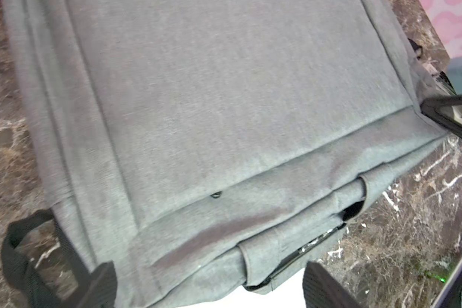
Q1. Distance the end effector must still advance to come level with the narrow dark slit at (305, 252)? Use centimetres. Round it.
A1. 11 cm

Q2. Please report the left/right offset of the narrow dark slit at (305, 252) from the gripper. Use centimetres. Round it.
A2. 10 cm right

